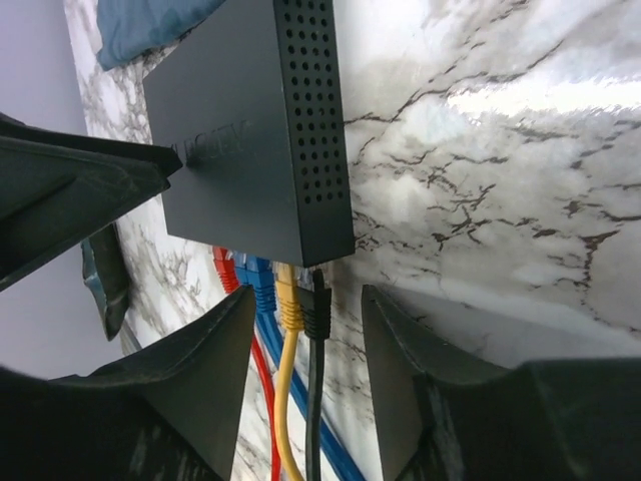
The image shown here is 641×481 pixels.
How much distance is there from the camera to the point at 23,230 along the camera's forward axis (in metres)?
0.161

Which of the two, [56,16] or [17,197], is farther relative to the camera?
[56,16]

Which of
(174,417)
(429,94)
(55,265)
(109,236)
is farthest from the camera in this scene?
(55,265)

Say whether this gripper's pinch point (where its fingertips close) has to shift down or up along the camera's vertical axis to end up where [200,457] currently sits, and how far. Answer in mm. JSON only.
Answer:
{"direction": "down", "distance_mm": 26}

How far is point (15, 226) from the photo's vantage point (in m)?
0.160

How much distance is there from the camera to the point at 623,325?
87 millimetres

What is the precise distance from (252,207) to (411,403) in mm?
111

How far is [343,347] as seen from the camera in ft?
0.570

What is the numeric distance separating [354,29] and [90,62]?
0.473 metres

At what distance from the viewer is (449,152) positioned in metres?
0.112

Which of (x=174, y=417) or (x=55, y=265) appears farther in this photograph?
(x=55, y=265)

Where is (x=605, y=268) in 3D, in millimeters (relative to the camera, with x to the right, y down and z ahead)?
(63, 6, 87)

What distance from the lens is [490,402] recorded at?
4.2cm

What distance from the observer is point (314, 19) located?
132 millimetres

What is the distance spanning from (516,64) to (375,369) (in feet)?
0.284

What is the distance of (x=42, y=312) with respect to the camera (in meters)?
0.645

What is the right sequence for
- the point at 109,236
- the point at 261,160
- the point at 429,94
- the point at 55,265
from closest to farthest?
the point at 429,94 < the point at 261,160 < the point at 109,236 < the point at 55,265

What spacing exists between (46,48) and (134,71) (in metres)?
0.345

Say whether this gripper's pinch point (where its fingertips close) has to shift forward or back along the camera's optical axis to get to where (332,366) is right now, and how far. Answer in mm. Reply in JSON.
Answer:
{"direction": "forward", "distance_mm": 34}

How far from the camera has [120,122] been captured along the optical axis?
411 millimetres

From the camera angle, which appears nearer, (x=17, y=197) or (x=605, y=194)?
(x=605, y=194)

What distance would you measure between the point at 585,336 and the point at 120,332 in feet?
2.602

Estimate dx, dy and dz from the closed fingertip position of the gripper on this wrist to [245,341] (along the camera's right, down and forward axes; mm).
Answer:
(-19, 12, -21)

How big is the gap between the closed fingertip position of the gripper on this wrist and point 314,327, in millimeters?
17

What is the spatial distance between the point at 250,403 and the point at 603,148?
0.260 meters

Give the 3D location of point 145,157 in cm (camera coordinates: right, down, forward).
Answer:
(-9.1, -4.4, 20.1)

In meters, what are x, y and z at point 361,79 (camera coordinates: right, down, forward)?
(0.013, -0.056, 0.134)
